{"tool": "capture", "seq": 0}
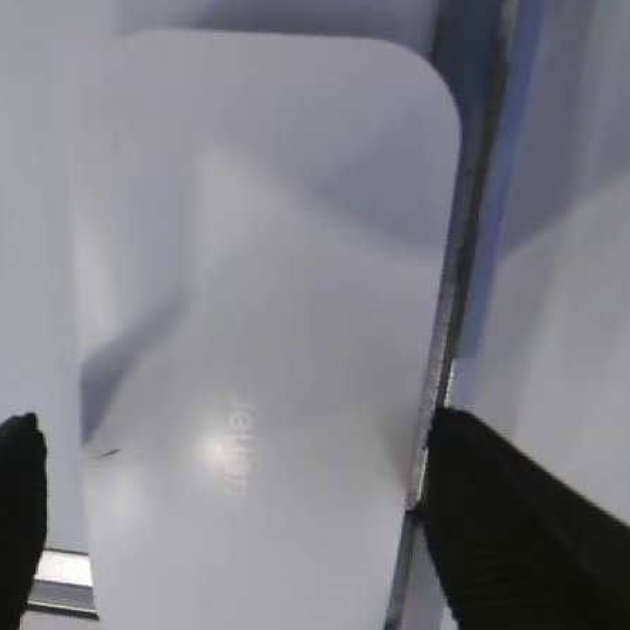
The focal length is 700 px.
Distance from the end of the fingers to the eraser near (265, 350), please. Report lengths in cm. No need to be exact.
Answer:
approx. 2 cm
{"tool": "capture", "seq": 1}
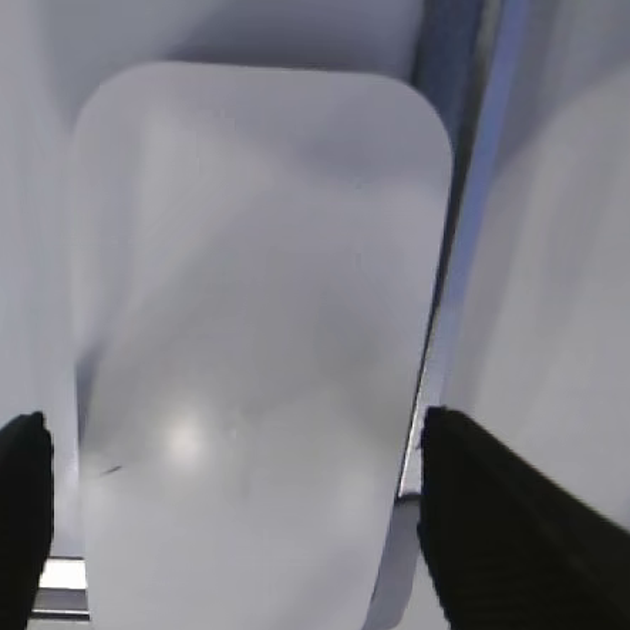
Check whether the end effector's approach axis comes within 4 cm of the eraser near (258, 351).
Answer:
yes
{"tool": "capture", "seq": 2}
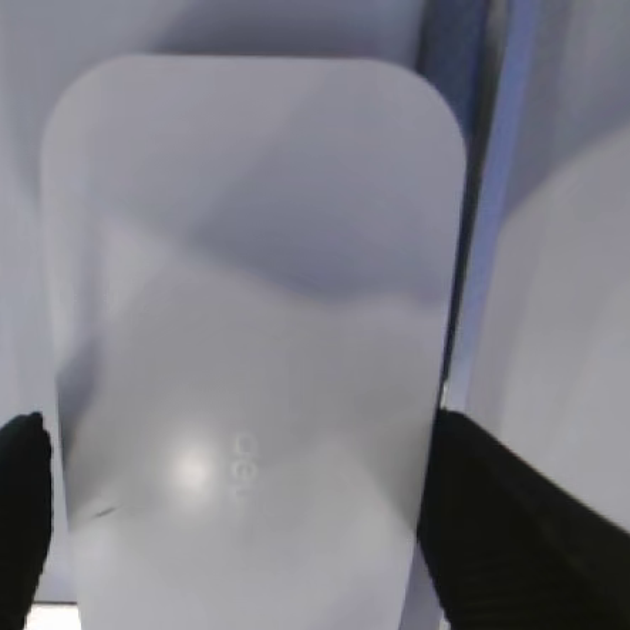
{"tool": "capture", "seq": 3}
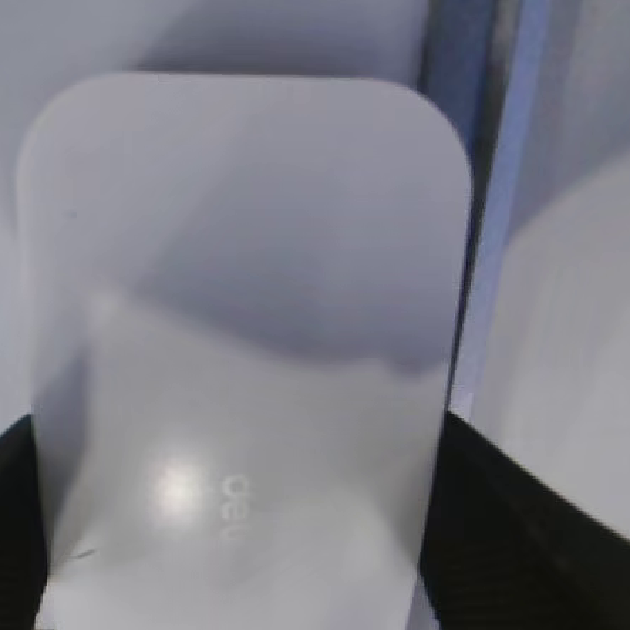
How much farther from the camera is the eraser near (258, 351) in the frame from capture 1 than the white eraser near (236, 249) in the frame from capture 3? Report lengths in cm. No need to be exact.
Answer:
3 cm
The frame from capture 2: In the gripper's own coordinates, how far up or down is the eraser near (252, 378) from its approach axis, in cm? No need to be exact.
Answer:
2 cm up
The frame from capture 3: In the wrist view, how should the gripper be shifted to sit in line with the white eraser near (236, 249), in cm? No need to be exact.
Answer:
0 cm right, 4 cm up
